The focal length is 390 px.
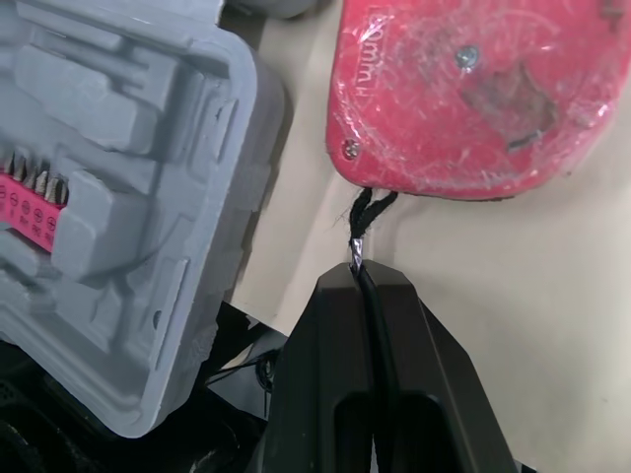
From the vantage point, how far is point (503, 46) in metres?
0.072

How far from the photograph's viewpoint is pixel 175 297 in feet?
0.348

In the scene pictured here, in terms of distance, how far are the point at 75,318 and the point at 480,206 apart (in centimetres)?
14.2

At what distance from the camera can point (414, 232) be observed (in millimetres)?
94

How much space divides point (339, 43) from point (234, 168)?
3.8 centimetres

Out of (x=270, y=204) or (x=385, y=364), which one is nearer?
(x=385, y=364)

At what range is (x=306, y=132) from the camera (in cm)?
10.6

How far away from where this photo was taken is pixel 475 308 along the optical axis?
9.0 cm

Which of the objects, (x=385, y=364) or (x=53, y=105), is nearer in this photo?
(x=385, y=364)

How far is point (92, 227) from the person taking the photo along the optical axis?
124mm

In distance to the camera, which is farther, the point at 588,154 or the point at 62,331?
the point at 62,331

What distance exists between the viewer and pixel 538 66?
70 mm

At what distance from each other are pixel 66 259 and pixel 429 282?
0.120 metres

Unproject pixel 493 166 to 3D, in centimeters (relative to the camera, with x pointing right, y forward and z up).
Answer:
(3.5, 7.6, 1.4)

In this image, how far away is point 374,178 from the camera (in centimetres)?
8.5

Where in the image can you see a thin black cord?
(368, 212)

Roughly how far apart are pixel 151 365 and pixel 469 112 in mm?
105

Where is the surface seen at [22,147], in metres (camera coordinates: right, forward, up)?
(-0.113, 0.146, 0.035)
